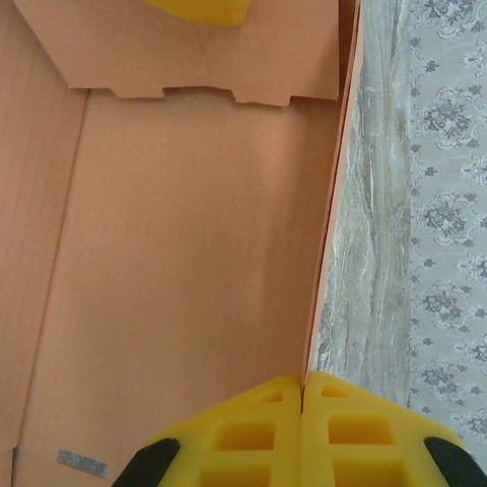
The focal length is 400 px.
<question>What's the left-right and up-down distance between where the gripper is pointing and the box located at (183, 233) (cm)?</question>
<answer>left: 3.8cm and up: 2.0cm</answer>
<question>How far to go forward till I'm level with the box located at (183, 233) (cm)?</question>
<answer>4.9cm</answer>
